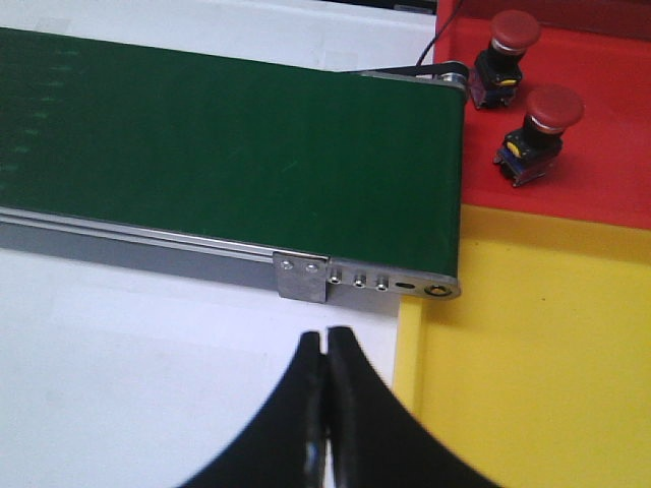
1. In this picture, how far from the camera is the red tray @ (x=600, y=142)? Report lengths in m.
Approximately 0.431 metres.
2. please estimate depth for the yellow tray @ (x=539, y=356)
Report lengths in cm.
Its depth is about 34.1 centimetres.
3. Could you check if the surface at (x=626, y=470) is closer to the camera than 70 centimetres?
yes
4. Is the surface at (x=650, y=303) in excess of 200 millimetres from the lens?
yes
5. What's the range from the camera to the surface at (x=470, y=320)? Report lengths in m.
Its depth is about 0.353 metres.
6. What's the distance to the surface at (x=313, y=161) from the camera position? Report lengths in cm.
It's roughly 33.3 centimetres from the lens.
